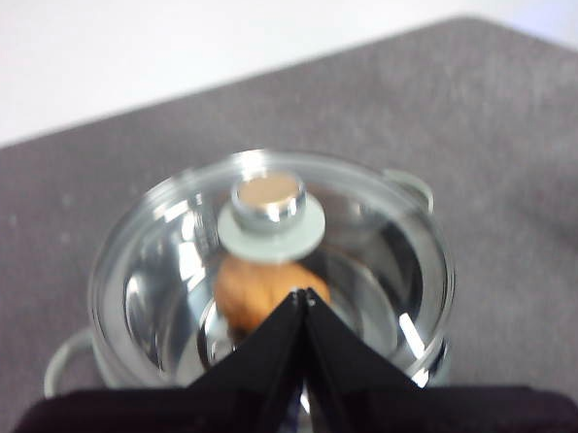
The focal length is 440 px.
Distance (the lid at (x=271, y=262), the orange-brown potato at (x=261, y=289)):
67 millimetres
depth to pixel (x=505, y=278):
452 millimetres
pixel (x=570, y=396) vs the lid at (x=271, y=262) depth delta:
86 millimetres
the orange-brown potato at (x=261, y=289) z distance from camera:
333 millimetres
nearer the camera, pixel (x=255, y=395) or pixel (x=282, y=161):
Pixel (x=255, y=395)
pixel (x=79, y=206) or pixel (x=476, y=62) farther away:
Pixel (x=476, y=62)
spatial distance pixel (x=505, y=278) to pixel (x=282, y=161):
263 millimetres
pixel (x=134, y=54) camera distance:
705 millimetres
